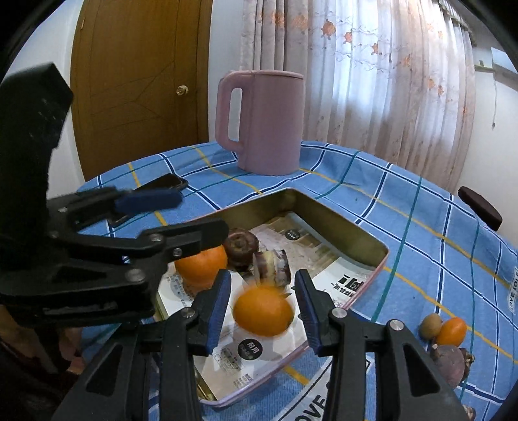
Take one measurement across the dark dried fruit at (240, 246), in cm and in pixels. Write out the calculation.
True size ≈ 3.8 cm
Edges: (231, 265), (248, 230)
Apparent size = sqrt((248 - 231)^2 + (265 - 230)^2) = 39 px
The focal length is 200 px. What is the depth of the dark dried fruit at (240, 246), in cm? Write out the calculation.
Depth = focal length * true size / apparent size = 200 * 3.8 / 39 = 19.5 cm
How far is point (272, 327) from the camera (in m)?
0.108
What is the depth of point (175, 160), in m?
0.392
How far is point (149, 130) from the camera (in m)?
0.841
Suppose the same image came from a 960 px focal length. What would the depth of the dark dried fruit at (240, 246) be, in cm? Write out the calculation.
Depth = focal length * true size / apparent size = 960 * 3.8 / 39 = 93.5 cm
